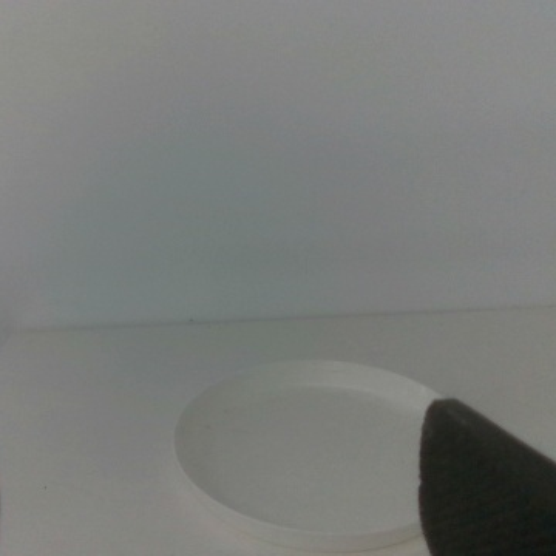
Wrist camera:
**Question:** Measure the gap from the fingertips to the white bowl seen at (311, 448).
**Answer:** 13.9 inches

